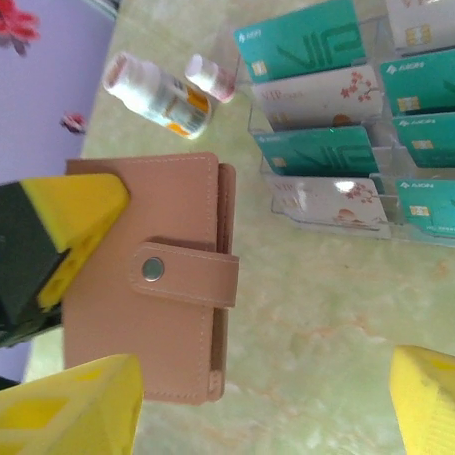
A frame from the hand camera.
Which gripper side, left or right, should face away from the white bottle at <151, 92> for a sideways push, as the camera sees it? right
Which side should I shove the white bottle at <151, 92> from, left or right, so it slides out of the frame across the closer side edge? right
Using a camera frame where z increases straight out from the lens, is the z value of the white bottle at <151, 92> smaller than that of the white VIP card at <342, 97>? no
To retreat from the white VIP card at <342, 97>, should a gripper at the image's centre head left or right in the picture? left
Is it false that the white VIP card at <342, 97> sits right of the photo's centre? no
